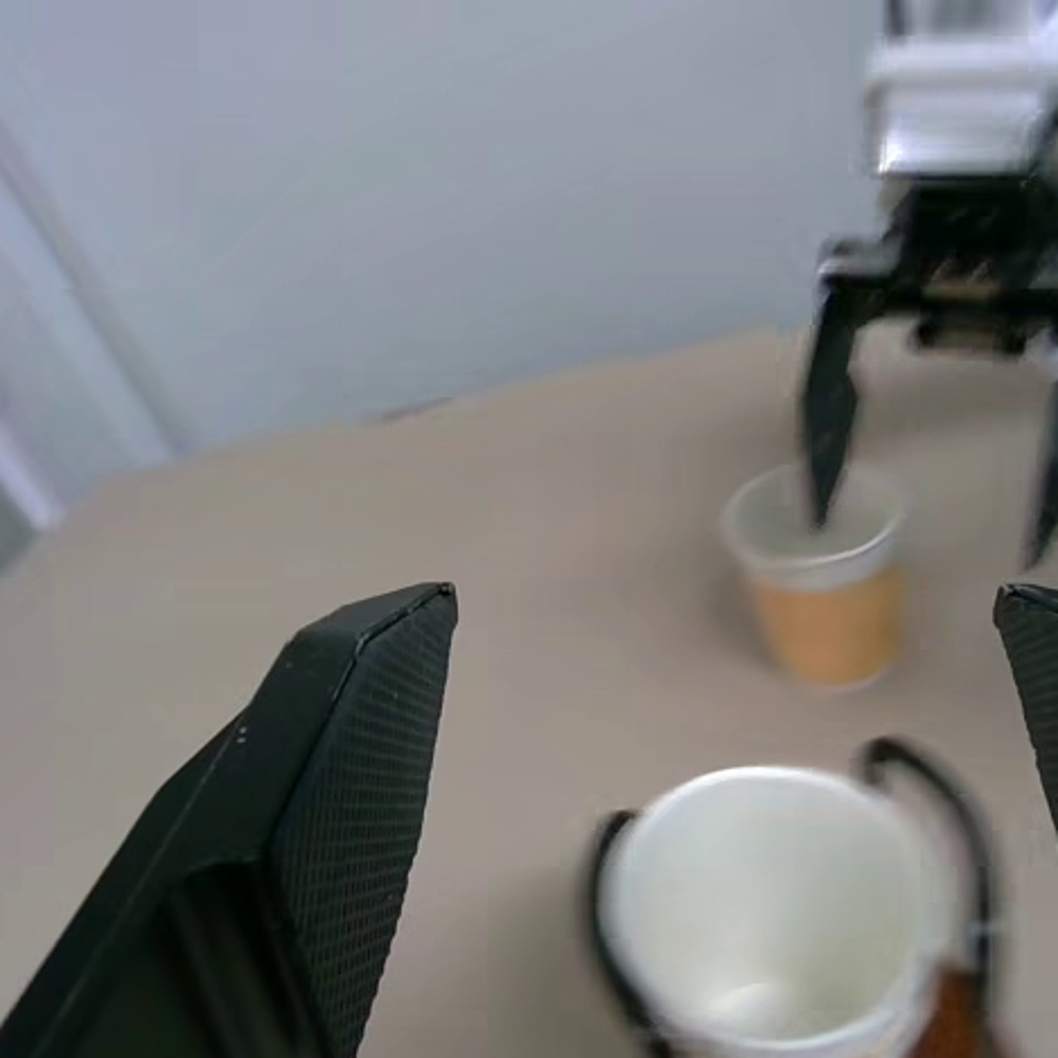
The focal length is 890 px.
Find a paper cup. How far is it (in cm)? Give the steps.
Location: (824, 585)
Edges: (745, 576), (901, 576)
Apparent size = 901 - 745 = 156 px
Real size: about 6.2 cm
Distance = focal length * real size / apparent size = 890 * 6.2 / 156 = 35.4 cm
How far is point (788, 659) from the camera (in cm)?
39.0
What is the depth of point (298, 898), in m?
0.06
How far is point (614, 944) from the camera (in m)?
0.21
